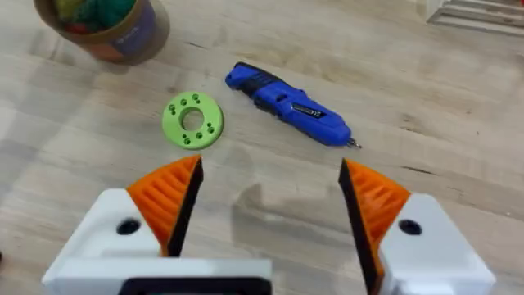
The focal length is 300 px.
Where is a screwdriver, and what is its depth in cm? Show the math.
Location: (291, 104)
Edge pixels: (231, 70), (355, 141)
Size in pixels = sqrt((355 - 231)**2 + (141 - 70)**2) = 143 px
Real size ~ 18.4 cm
Distance = focal length * real size / size in pixels = 300 * 18.4 / 143 = 38.6 cm
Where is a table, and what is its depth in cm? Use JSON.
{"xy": [458, 123], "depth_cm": 40.6}
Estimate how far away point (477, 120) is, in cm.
40.7
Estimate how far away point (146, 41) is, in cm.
40.8
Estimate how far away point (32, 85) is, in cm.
41.4
